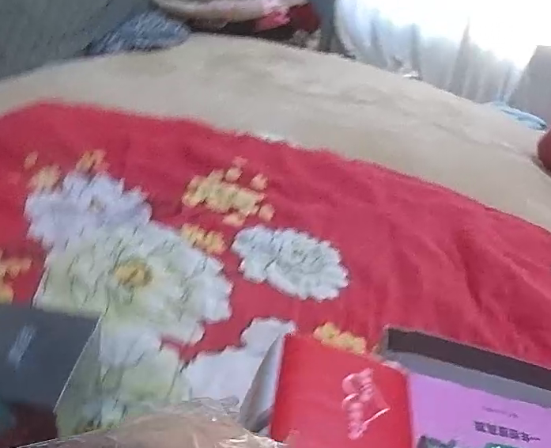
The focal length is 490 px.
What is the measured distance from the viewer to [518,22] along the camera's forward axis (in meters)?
2.427

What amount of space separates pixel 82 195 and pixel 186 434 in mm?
450

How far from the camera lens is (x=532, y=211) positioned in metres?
0.768

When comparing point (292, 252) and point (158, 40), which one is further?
point (158, 40)

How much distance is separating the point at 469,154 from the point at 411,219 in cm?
48.6

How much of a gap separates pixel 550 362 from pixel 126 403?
368 millimetres

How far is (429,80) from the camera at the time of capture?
2.621 meters

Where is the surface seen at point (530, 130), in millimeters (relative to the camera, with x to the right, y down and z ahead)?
(913, -382, 1563)

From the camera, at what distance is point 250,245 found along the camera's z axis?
451mm

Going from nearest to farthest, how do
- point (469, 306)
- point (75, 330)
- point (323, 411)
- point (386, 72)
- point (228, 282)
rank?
point (323, 411), point (75, 330), point (228, 282), point (469, 306), point (386, 72)

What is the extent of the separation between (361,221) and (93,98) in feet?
1.788

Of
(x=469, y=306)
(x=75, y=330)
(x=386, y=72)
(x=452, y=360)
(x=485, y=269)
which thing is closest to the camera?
(x=75, y=330)

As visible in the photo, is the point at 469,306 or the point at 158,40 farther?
the point at 158,40

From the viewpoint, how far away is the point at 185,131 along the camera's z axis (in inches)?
25.46

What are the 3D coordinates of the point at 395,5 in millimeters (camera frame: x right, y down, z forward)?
(698, -1238, 2487)

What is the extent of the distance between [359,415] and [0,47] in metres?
1.092

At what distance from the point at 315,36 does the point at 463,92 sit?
897mm

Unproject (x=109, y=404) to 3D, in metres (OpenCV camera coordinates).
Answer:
(-0.098, 0.105, 0.264)

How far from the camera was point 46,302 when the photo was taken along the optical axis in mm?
326

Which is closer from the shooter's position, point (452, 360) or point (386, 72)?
point (452, 360)

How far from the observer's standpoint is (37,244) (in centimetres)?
40.9

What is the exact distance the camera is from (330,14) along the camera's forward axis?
250.4 centimetres

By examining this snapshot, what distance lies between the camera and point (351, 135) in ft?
2.794
